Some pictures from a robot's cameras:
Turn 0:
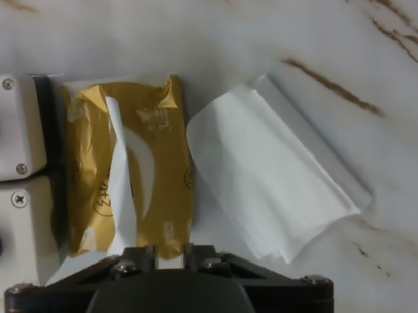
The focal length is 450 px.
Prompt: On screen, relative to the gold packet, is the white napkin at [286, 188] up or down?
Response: Down

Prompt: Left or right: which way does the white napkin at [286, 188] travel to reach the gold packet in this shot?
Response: Left

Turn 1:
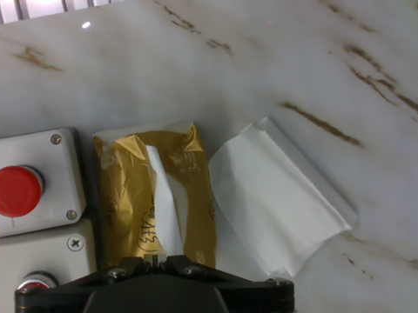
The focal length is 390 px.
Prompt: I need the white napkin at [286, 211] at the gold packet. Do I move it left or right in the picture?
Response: Left

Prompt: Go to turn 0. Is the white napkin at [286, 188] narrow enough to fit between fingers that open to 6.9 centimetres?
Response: No

